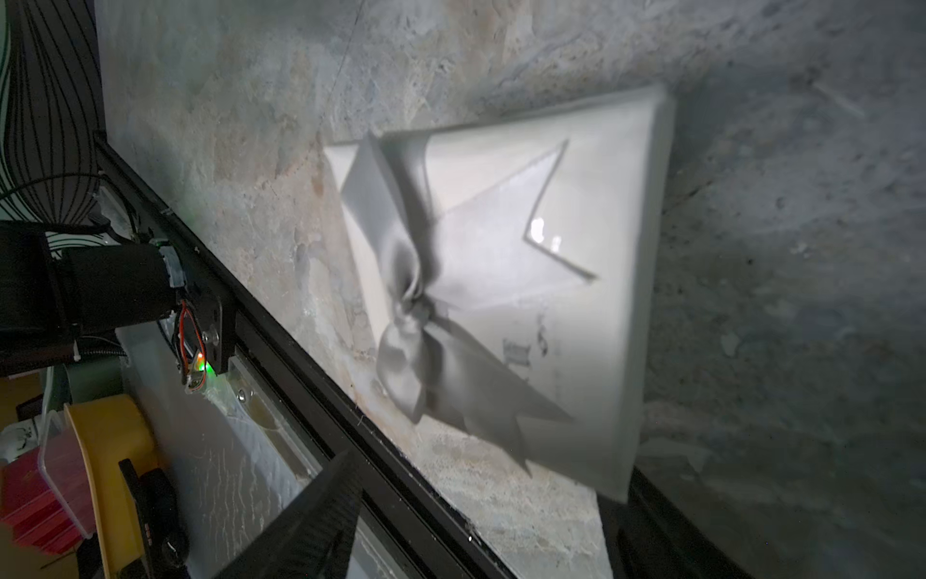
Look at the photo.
Prompt: Which way, up or down in the wrist camera picture, should the jaws move so they point straight at the ribbon bow at <470, 264>?
Response: up

